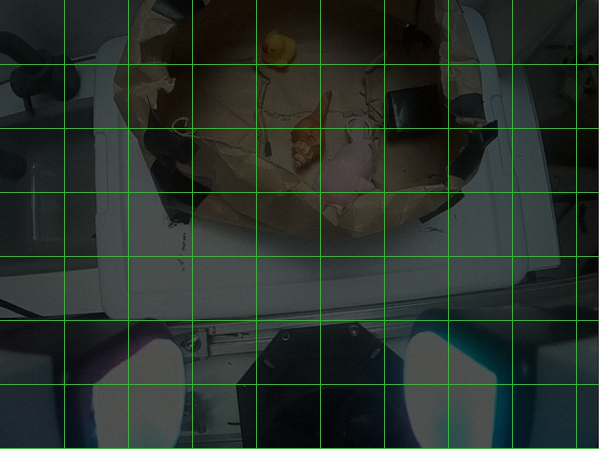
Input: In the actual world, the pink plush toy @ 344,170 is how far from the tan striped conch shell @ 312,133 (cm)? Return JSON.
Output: {"answer_cm": 4.5}
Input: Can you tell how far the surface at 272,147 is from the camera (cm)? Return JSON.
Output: {"answer_cm": 29.0}
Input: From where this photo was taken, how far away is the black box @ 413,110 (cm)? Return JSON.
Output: {"answer_cm": 27.0}
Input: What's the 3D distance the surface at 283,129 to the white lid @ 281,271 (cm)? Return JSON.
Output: {"answer_cm": 13.4}
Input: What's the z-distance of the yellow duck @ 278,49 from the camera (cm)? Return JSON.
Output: {"answer_cm": 28.3}
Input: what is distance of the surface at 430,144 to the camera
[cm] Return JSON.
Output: {"answer_cm": 28.3}
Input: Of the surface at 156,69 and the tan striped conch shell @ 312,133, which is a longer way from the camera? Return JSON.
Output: {"answer": "tan striped conch shell @ 312,133"}
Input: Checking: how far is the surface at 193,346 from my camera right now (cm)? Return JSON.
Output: {"answer_cm": 28.5}
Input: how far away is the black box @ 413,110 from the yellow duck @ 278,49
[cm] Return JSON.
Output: {"answer_cm": 13.6}
